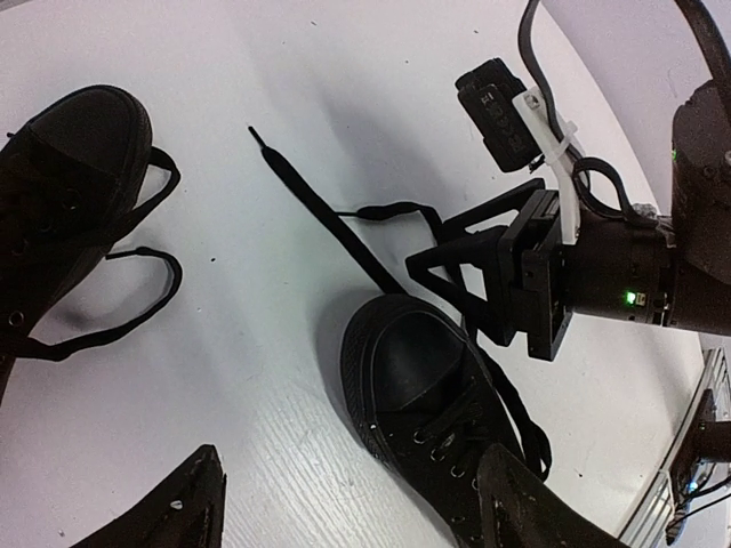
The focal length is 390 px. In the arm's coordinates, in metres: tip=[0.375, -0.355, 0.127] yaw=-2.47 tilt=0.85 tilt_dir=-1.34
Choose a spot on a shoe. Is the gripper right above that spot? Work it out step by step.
Shoe: at (74, 164)
Where the gripper would land: (262, 420)
Gap right in the image ≈ -0.112 m
Gap up in the image ≈ 0.113 m
Image right, in the arm's axes = (cos(yaw), sin(yaw)) = (cos(-2.47), sin(-2.47)) = (-0.783, -0.622)
Image up, in the arm's axes = (-sin(yaw), cos(yaw)) = (0.622, -0.783)
Move = gap right × image right + gap up × image up = -0.112 × (-0.783, -0.622) + 0.113 × (0.622, -0.783) = (0.158, -0.019) m
Goal = tip + move = (0.375, -0.355) + (0.158, -0.019) = (0.533, -0.374) m
Length of the move = √(0.158² + (-0.019)²) = 0.159 m
Lined up (within 0.02 m)? 0.159 ≥ 0.02, so no
